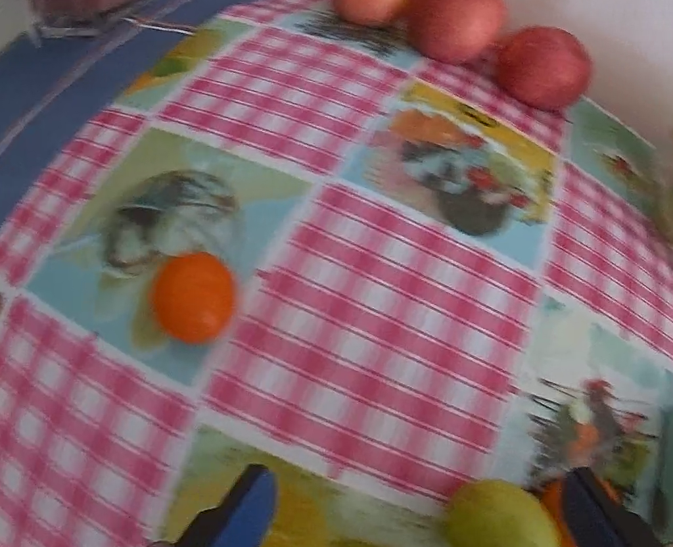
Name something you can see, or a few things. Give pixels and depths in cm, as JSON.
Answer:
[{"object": "counter", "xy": [384, 300], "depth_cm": 17.5}]

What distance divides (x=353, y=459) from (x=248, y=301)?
7.8cm

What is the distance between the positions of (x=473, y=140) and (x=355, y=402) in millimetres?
172

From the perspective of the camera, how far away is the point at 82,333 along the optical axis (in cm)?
15.4

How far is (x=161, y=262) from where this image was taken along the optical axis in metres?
0.173

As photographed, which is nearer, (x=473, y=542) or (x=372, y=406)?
(x=473, y=542)

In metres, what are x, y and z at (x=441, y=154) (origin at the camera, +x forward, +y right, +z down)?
(0.219, 0.057, -0.069)

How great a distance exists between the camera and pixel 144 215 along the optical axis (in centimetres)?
18.4

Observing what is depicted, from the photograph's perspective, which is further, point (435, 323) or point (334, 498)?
point (435, 323)

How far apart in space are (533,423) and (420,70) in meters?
0.246

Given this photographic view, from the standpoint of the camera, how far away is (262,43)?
25.5 cm

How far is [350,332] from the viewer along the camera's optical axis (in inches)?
6.57

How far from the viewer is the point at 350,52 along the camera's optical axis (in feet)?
0.854

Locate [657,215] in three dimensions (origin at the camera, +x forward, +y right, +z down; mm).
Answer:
(226, 228, -56)

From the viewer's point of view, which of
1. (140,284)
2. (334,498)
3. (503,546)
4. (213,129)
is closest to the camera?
(503,546)

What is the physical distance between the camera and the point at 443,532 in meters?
0.131

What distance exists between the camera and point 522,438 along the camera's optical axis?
0.153 m

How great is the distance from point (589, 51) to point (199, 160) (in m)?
0.331
